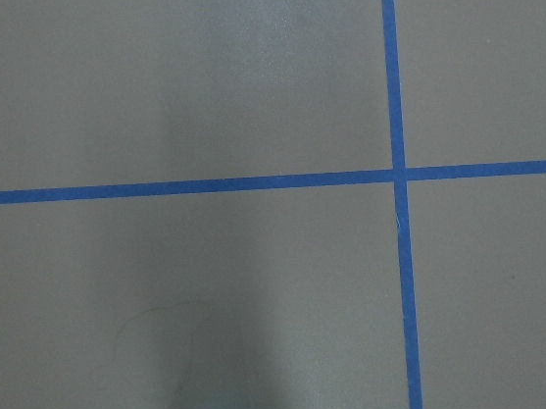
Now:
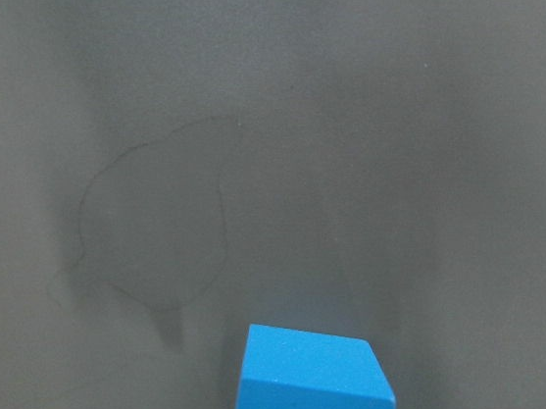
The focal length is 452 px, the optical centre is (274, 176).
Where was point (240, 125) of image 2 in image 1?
[211, 306]
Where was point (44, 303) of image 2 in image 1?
[85, 381]
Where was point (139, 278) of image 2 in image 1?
[139, 378]
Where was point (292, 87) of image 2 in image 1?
[243, 293]
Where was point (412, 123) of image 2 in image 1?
[302, 325]
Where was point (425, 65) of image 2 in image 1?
[315, 296]
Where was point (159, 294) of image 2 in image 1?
[148, 389]
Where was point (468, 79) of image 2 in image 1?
[335, 308]
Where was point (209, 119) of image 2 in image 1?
[195, 300]
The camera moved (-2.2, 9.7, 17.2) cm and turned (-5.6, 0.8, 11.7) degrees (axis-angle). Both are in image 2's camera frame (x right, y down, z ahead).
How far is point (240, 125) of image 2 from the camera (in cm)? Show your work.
Match in image 1: (211, 306)
Lens distortion: small
With the camera's turn undone = (211, 306) rotated by (5.6, -0.8, -11.7) degrees = (229, 270)
Disparity in y = 270 − 125 = 145 px
Pixels from centre = 270 − 176 = 94 px
Depth = (focal length × move down − pixels from centre × move ahead) / disparity = (452 × 9.7 − 94 × 17.2) / 145 = (4384.4 − 1616.8) / 145 = 2767.6 / 145 = 19.1 cm
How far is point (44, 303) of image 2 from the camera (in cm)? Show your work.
Match in image 1: (85, 381)
Lens distortion: small
With the camera's turn undone = (85, 381) rotated by (5.6, -0.8, -11.7) degrees = (125, 364)
Disparity in x = 125 − 44 = 81 px
Pixels from centre = 125 − 274 = -149 px
Depth = (focal length × move right − pixels from centre × move ahead) / disparity = (452 × (-2.2) − (-149) × 17.2) / 81 = (-994.4 − (-2562.8)) / 81 = 1568.4 / 81 = 19.4 cm
